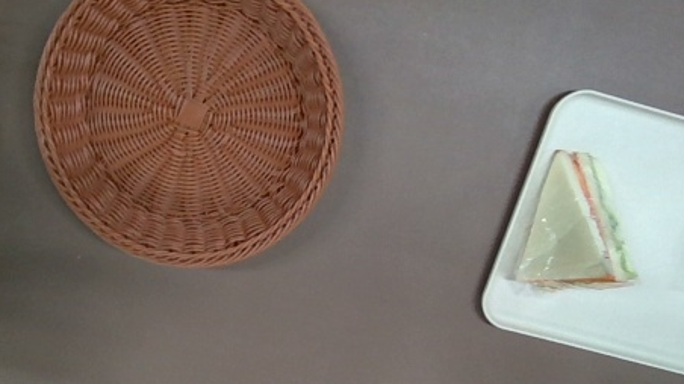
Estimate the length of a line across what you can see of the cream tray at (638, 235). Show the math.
Real span ≈ 26.8 cm
Opposite edges: (608, 354), (669, 114)
Span in pixels = sqrt((669 - 608)^2 + (354 - 114)^2) = 248 px
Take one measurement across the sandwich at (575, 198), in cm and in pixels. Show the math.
Real span ≈ 14.0 cm
Opposite edges: (575, 151), (575, 286)
Span in pixels = 286 - 151 = 135 px
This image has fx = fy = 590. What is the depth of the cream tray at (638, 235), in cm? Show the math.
Distance = focal length * real span / span in pixels = 590 * 26.8 / 248 = 63.8 cm
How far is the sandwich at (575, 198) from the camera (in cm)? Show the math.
Distance = focal length * real span / span in pixels = 590 * 14.0 / 135 = 61.2 cm
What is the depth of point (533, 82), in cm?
59.2
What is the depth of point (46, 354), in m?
0.676
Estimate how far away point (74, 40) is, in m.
0.549
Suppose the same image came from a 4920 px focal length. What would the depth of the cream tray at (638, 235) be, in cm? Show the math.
Distance = focal length * real span / span in pixels = 4920 * 26.8 / 248 = 531.7 cm
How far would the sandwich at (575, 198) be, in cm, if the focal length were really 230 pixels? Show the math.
Distance = focal length * real span / span in pixels = 230 * 14.0 / 135 = 23.9 cm
